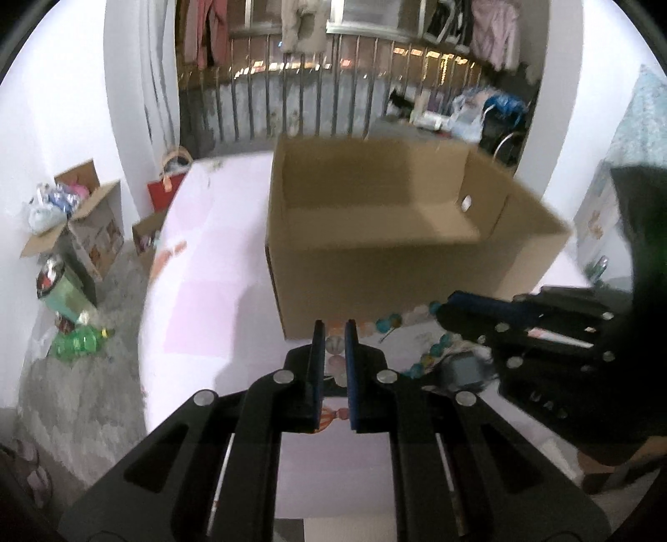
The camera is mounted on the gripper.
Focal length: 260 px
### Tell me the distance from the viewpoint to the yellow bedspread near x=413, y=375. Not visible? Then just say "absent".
absent

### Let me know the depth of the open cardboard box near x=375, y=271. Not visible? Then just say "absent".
168mm.

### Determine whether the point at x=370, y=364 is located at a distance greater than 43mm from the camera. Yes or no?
Yes.

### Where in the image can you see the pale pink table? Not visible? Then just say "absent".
x=200, y=292

